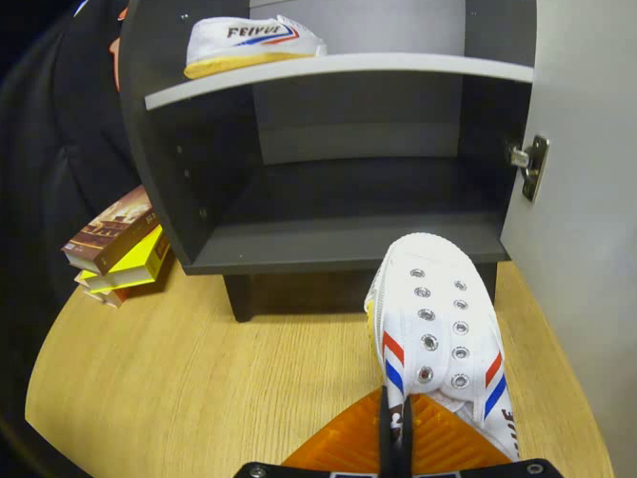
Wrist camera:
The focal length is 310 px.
is pixel (x=433, y=109) more distant from the lens than the small shoe cabinet at (x=351, y=148)
Answer yes or no.
no
What is the distance between the small shoe cabinet at (x=351, y=148) and the wooden tabletop at (x=180, y=385), measured point to point in mm?
approx 452 millimeters
Can you tell how far the wooden tabletop at (x=180, y=385) is from the camera in mm?
Roughly 298 millimeters from the viewpoint.
I'd like the distance from the camera to pixel (x=289, y=94). Give it in mm.
Around 440 millimeters.
From this vantage point, how far off is pixel (x=476, y=95) in mm?
Somewhere near 328 millimeters.
From the camera, how far is pixel (x=153, y=386) in mm?
302 millimeters from the camera.
